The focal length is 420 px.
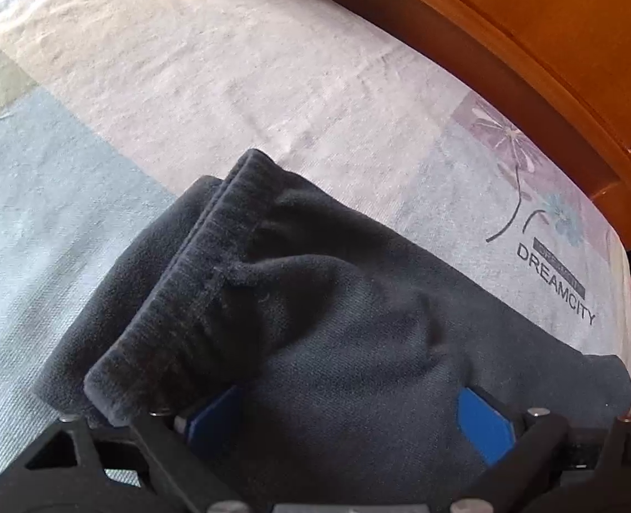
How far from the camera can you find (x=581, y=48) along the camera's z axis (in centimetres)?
32.5

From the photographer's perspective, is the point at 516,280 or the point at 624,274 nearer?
the point at 516,280

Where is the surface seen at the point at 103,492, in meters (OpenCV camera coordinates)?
(-0.040, 0.042, 0.060)

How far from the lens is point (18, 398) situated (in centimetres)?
13.2

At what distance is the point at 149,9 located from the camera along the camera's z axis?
0.894 ft

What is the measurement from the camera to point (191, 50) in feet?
0.866

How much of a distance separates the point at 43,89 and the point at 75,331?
6.65 inches

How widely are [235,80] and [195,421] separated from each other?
0.763 feet

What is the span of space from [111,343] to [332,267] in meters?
0.100

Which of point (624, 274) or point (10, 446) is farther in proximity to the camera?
point (624, 274)

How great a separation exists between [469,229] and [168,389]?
226mm

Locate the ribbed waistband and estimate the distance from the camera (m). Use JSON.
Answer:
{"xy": [172, 318], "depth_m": 0.141}

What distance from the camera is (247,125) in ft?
0.812

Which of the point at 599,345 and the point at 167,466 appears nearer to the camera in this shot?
the point at 167,466

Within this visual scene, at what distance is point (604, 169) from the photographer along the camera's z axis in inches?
15.34

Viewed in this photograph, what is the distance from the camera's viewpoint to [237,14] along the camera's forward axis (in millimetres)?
306

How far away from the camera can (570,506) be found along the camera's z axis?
0.050 meters

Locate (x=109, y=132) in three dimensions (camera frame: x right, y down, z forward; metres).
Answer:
(-0.118, -0.072, 0.209)
